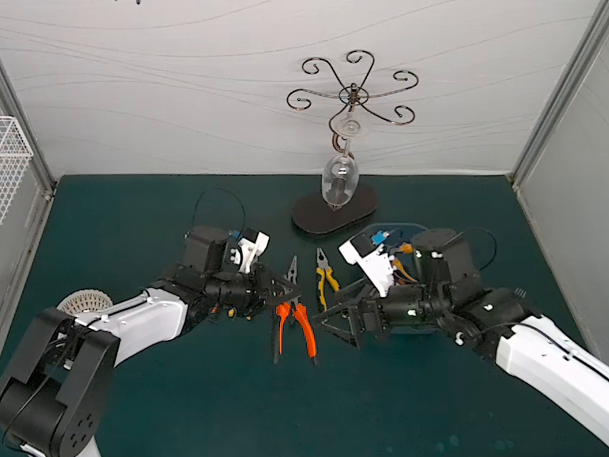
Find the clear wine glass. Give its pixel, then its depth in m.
(341, 177), 0.980 m
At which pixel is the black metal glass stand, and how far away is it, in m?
(313, 216), 1.152 m
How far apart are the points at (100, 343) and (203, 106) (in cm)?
72.7
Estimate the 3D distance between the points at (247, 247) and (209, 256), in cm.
13.4
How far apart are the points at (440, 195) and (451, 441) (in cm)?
57.5
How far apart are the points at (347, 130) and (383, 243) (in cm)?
25.3
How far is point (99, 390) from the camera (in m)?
0.49
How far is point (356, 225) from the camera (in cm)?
114.6
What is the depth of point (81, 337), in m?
0.52
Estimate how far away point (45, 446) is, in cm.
46.7
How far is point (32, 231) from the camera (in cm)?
119.8
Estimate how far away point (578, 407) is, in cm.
49.6
